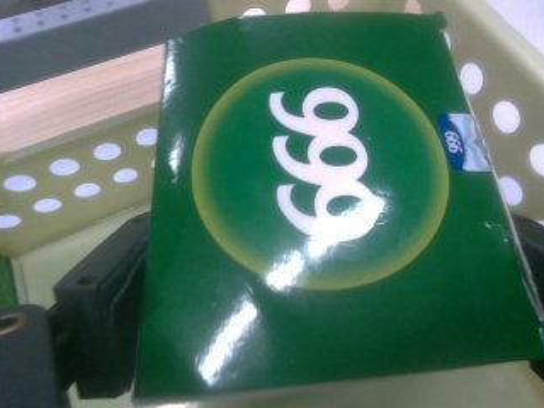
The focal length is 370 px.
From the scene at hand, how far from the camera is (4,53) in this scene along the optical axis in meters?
0.095

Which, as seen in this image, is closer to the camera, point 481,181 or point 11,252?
point 481,181

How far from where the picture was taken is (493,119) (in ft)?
0.326

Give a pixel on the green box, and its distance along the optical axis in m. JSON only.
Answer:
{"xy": [328, 211], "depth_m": 0.069}

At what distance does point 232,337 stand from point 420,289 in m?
0.033

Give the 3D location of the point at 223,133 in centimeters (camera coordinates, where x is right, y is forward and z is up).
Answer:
(-1.0, 7.7, 1.5)

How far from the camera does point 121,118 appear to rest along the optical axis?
12.5 cm

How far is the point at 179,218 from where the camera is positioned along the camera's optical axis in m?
0.071

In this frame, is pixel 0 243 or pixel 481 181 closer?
pixel 481 181

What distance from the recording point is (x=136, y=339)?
0.070 meters

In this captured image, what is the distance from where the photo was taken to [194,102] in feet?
0.264

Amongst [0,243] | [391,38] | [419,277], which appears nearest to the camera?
[419,277]

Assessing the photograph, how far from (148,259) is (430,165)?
2.25 inches

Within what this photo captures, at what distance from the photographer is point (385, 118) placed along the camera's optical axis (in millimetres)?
77

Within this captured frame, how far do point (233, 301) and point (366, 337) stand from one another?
0.076ft

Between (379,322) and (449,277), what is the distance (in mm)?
15

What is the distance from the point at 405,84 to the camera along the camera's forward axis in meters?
0.080

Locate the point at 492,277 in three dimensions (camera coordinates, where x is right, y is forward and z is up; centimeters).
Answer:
(3.9, 6.4, -1.3)
